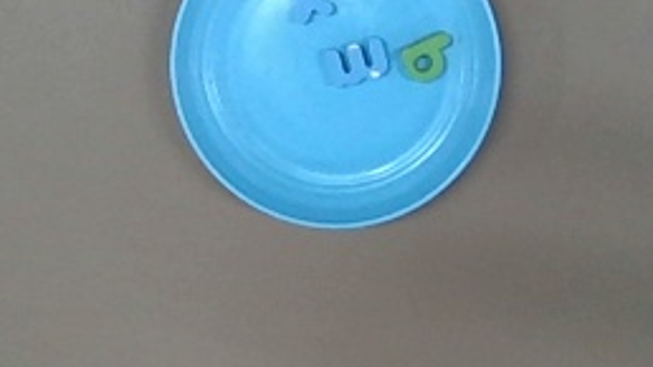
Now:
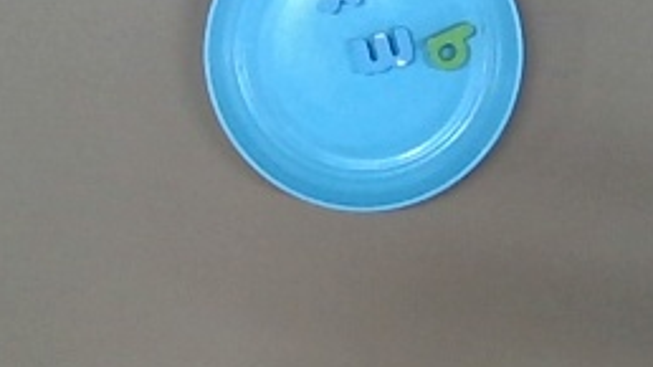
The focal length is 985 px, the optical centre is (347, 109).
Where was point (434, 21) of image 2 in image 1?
[409, 31]
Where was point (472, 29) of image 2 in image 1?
[448, 39]
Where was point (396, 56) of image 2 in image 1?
[369, 68]
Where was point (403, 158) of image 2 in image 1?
[378, 172]
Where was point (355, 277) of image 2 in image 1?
[330, 294]
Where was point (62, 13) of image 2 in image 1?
[23, 25]
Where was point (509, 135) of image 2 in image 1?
[488, 148]
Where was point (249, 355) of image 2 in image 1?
out of view
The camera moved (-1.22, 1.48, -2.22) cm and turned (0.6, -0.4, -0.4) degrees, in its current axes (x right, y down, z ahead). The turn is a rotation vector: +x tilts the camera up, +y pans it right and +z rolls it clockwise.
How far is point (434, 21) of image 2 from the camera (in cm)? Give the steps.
Same point in image 1: (409, 31)
Lens distortion: small
Without the rotation = (409, 31) rotated by (-0.6, 0.4, 0.4) degrees = (416, 42)
Parallax in y = 42 − 21 = 21 px
Pixels from centre = 42 − 109 = -67 px
Depth = (focal length × move down − pixels from centre × move ahead) ÷ parallax = (985 × 1.48 − (-67) × (-2.22)) ÷ 21 = (1457.8 − 148.74) ÷ 21 = 1309.06 ÷ 21 = 62.3 cm
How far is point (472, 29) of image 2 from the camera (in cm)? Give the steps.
Same point in image 1: (448, 39)
Lens distortion: small
Without the rotation = (448, 39) rotated by (-0.6, 0.4, 0.4) degrees = (455, 50)
Parallax in y = 50 − 29 = 21 px
Pixels from centre = 50 − 109 = -59 px
Depth = (focal length × move down − pixels from centre × move ahead) ÷ parallax = (985 × 1.48 − (-59) × (-2.22)) ÷ 21 = (1457.8 − 130.98) ÷ 21 = 1326.82 ÷ 21 = 63.2 cm
